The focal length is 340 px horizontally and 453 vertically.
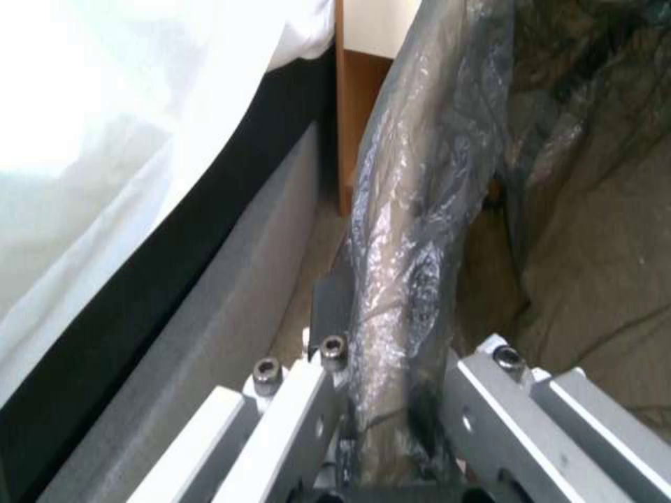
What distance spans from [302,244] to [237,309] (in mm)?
235

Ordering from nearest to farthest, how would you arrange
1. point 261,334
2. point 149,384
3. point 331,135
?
point 149,384 < point 261,334 < point 331,135

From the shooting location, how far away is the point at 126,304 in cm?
34.4

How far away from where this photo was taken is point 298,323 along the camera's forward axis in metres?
0.619

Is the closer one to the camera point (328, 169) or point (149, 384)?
point (149, 384)

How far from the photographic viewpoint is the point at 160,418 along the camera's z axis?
35.9cm

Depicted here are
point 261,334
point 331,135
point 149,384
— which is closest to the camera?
point 149,384

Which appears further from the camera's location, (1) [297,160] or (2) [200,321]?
(1) [297,160]

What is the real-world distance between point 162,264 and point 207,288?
2.93 inches

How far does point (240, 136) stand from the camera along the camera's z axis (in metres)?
0.428

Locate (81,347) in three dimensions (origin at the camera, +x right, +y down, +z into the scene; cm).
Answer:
(-23.2, 6.4, 31.3)

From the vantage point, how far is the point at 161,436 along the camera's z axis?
363 mm

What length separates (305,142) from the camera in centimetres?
59.2

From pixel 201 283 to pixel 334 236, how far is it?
1.130 ft

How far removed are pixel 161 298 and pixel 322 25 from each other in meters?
0.356

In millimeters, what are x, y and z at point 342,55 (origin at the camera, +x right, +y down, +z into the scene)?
(14, -242, 554)

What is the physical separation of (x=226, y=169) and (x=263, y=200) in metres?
0.095

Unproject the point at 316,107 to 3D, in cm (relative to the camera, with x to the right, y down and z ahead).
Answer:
(-2.9, -19.2, 59.8)

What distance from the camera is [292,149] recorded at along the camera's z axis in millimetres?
568

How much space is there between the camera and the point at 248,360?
50.9 centimetres

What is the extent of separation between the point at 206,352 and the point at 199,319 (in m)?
0.032

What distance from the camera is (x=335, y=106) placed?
66.9 centimetres

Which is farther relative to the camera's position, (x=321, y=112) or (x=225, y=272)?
(x=321, y=112)
